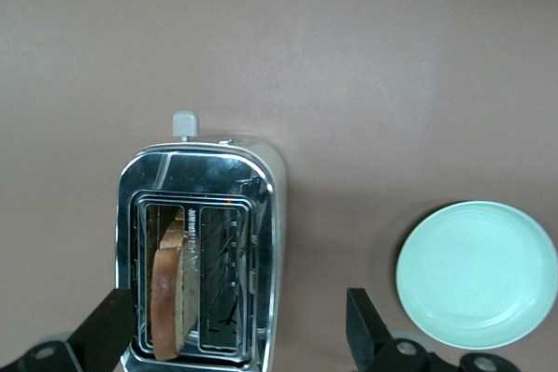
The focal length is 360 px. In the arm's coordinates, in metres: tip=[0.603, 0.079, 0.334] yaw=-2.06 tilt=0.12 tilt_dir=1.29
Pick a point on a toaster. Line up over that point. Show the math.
Toaster: pixel (266, 202)
Spot straight below the gripper: (273, 207)
Error right in the picture ≈ -0.005 m
Error up in the picture ≈ 0.005 m
Picture right, in the arm's axes = (cos(yaw), sin(yaw)) = (cos(-2.06), sin(-2.06)) = (-0.470, -0.883)
Picture up, in the arm's axes = (-sin(yaw), cos(yaw)) = (0.883, -0.470)
Move = error right × picture right + error up × picture up = -0.005 × (-0.470, -0.883) + 0.005 × (0.883, -0.470) = (0.007, 0.002) m
New position = tip + move = (0.603, 0.079) + (0.007, 0.002) = (0.610, 0.081) m
Length of the move = √(0.007² + 0.002²) = 0.007 m
Lined up before the move (within 0.02 m)? 0.007 < 0.02, so yes
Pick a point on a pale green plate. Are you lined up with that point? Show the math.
Pale green plate: pixel (477, 274)
Spot straight below the gripper: (273, 207)
Error right in the picture ≈ 0.257 m
Error up in the picture ≈ -0.133 m
Picture right, in the arm's axes = (cos(yaw), sin(yaw)) = (cos(-2.06), sin(-2.06)) = (-0.470, -0.883)
Picture up, in the arm's axes = (-sin(yaw), cos(yaw)) = (0.883, -0.470)
Move = error right × picture right + error up × picture up = 0.257 × (-0.470, -0.883) + (-0.133) × (0.883, -0.470) = (-0.238, -0.164) m
New position = tip + move = (0.603, 0.079) + (-0.238, -0.164) = (0.365, -0.085) m
Length of the move = √((-0.238)² + (-0.164)²) = 0.289 m
Lined up (within 0.02 m)? 0.289 ≥ 0.02, so no
